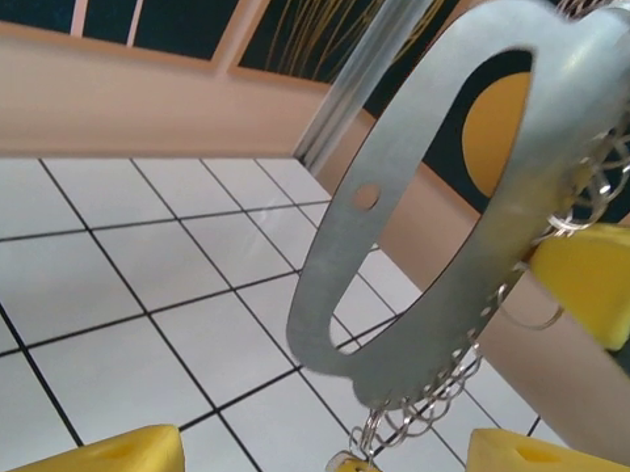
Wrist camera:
Query: Let me check the distance from pixel (410,281) to pixel (46,449). (in cm)
Result: 50.9 centimetres
Query: Is pixel (46,449) or is pixel (410,281) the farther one from the camera?
Result: pixel (410,281)
Query: Tell me if pixel (28,159) is nearer to the camera than 30 centimetres. Return a boolean.
Result: false
Query: From this vantage point, how far off is pixel (326,418) in cm?
Result: 44.2 centimetres
Query: From where the camera is, is pixel (32,441) the more distant one compared to pixel (469,85)? Return a boolean.
Result: false
Query: Please give distance of pixel (469,85) from pixel (32,441). (in cm)
Result: 66.1 centimetres
